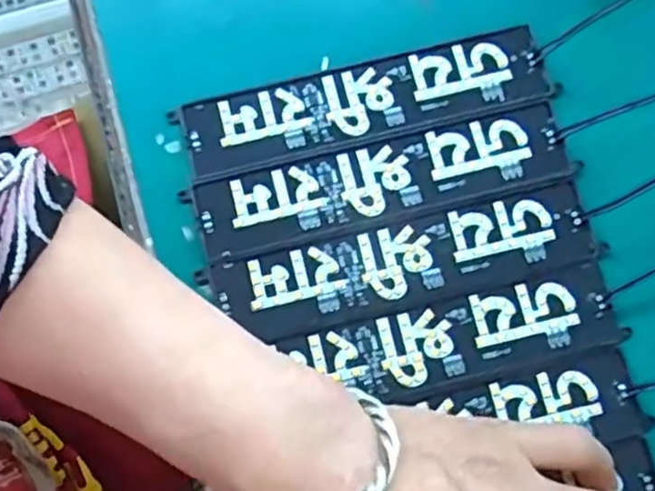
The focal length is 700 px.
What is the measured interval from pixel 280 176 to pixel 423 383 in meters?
0.112

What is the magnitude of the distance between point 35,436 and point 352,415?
0.195m

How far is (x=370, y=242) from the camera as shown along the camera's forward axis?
1.039ft

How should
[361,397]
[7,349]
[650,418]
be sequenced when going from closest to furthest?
[7,349], [361,397], [650,418]

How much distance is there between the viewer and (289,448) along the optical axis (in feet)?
0.809

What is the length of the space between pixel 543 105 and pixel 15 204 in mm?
233

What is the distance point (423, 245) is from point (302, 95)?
0.090 metres

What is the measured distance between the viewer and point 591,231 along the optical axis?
0.321 metres

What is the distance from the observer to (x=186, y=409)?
24.2 centimetres

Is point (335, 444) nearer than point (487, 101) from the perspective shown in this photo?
Yes

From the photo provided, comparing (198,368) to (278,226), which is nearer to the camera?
(198,368)

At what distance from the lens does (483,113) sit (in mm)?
330

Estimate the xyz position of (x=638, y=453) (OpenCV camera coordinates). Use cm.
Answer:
(13.3, 8.9, 30.4)

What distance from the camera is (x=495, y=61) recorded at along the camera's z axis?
13.24 inches

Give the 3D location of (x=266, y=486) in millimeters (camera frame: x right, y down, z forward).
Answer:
(-21, 84, 243)

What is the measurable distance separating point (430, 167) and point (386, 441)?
0.420 ft

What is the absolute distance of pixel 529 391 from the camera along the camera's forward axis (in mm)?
307

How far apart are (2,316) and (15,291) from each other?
0.033 feet

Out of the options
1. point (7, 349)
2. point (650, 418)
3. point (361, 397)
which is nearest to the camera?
point (7, 349)

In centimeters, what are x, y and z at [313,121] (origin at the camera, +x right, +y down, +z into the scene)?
(-0.7, -5.8, 32.9)

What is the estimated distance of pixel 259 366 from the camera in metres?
0.258

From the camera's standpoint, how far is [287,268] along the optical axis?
1.027 ft
